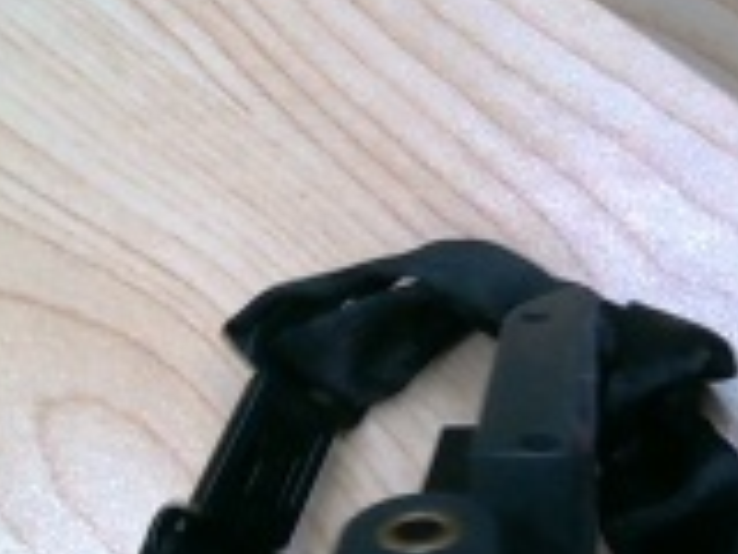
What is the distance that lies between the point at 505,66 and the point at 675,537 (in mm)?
78

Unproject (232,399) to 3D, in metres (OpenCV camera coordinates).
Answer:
(-0.014, 0.014, 0.117)

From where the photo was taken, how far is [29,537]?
124 mm

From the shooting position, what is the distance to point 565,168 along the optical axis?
130 mm

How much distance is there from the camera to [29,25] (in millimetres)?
169

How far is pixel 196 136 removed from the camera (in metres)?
0.149

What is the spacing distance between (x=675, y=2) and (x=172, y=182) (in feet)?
0.242

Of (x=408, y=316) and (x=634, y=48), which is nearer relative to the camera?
(x=408, y=316)

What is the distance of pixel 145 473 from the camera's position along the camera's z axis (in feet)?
0.408

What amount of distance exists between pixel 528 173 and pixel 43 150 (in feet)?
0.224

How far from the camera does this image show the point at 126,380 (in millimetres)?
131

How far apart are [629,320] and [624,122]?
0.141 ft

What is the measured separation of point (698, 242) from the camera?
0.120 metres

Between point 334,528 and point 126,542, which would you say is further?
point 126,542

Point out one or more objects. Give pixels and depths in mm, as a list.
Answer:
- buckle (302, 413): 102 mm

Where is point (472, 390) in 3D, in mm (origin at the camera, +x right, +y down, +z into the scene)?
(11, 11, 102)

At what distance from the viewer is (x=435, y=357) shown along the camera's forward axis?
0.106m
